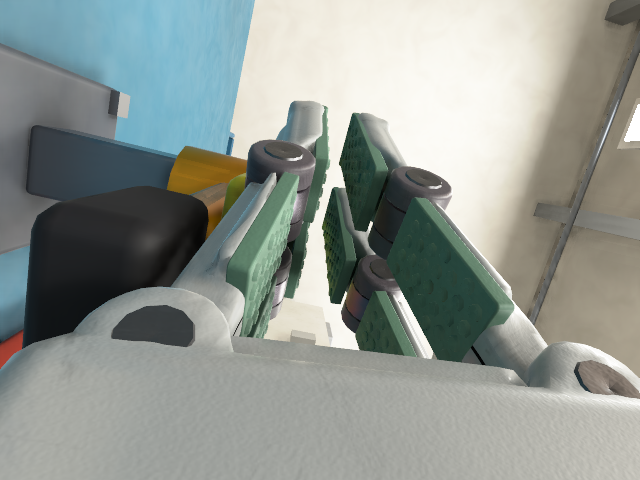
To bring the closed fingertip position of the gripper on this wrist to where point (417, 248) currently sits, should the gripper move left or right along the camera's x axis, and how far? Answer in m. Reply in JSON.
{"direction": "right", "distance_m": 0.019}

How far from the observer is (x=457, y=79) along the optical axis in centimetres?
431.5

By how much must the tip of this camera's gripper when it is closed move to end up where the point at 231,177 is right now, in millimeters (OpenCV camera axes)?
(-48, -16, 61)

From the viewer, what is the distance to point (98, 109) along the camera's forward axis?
0.24 metres

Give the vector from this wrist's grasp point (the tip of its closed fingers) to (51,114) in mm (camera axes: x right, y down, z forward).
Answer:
(-146, -51, 66)

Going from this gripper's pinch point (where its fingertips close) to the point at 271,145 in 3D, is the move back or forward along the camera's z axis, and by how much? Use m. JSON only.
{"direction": "back", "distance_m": 0.043}

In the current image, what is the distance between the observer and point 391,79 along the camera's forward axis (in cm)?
426.3

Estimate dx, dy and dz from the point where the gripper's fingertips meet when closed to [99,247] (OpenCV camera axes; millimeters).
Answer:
(-35, 17, -74)

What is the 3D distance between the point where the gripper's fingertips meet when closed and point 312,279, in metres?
4.62

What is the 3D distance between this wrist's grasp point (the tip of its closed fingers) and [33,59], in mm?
164

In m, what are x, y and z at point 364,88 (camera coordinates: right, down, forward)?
(0.523, -1.779, 4.263)

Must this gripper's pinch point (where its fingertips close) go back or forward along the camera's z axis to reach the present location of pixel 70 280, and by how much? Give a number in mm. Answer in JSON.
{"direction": "back", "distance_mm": 73}

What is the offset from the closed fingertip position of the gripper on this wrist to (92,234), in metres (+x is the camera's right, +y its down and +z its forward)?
(-0.036, 0.016, -0.074)

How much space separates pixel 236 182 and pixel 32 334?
0.07 meters

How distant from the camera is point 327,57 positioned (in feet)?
13.66

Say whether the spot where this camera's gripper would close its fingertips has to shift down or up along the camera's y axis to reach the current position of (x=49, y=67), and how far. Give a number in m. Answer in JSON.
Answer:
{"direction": "up", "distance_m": 0.072}

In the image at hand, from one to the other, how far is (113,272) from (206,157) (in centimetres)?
15.0

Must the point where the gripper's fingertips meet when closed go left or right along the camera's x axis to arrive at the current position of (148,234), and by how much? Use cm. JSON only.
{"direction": "left", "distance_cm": 2.9}

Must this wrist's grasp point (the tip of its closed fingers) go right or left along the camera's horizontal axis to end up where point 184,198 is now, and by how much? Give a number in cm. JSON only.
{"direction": "left", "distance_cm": 3.3}
